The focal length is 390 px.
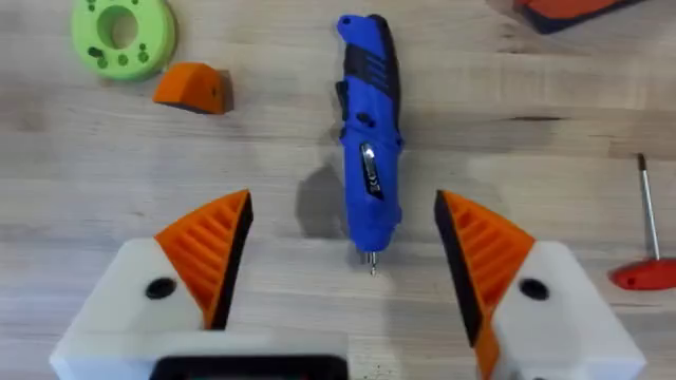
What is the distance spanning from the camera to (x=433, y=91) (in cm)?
35.5

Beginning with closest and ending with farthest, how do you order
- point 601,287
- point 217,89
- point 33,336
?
1. point 217,89
2. point 601,287
3. point 33,336

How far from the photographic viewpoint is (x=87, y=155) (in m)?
0.373

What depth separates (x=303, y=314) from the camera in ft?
1.247

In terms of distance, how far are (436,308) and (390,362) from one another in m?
0.071

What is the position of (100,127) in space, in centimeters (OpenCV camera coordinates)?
(-23.2, -5.5, 37.0)

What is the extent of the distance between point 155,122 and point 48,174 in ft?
0.395

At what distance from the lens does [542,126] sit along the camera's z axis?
13.96 inches

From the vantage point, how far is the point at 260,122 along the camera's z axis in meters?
0.364

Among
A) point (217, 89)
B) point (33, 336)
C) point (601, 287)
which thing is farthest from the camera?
point (33, 336)

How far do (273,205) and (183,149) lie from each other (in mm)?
101

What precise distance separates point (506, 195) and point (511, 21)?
158mm

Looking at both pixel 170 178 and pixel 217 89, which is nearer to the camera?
pixel 217 89

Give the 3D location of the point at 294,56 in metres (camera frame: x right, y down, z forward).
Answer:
(-0.045, -0.118, 0.357)

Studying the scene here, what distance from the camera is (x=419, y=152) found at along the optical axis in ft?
1.184

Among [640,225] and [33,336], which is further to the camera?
[33,336]

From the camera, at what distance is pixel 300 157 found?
36.6 cm

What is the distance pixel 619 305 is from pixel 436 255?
181 mm

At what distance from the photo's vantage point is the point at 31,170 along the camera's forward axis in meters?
0.376

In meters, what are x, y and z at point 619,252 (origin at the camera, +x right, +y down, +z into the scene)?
(0.261, 0.065, 0.363)

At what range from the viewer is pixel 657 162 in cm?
35.3

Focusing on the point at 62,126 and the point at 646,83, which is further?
the point at 62,126

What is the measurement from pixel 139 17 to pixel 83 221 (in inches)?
7.98
